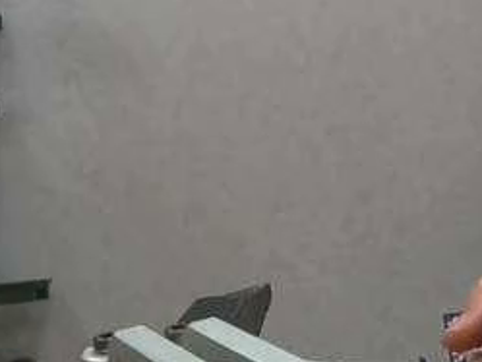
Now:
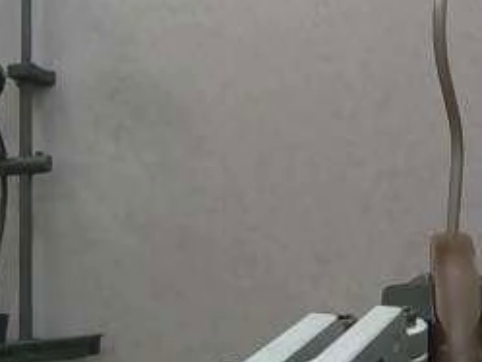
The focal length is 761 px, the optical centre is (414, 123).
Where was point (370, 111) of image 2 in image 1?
[322, 64]
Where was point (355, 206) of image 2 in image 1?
[305, 157]
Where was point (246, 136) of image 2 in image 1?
[198, 86]
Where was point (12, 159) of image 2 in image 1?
out of view
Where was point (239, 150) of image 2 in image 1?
[190, 99]
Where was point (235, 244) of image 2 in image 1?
[185, 193]
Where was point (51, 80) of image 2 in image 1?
out of view
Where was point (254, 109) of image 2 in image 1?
[206, 59]
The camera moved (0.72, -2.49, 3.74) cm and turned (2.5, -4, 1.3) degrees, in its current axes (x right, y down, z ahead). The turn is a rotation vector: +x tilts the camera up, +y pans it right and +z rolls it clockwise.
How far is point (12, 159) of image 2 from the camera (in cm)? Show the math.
Same point in image 1: out of view, so can't triangulate
Estimated depth: about 150.5 cm
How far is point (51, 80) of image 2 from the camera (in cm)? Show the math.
Same point in image 1: out of view, so can't triangulate
Estimated depth: about 160.5 cm
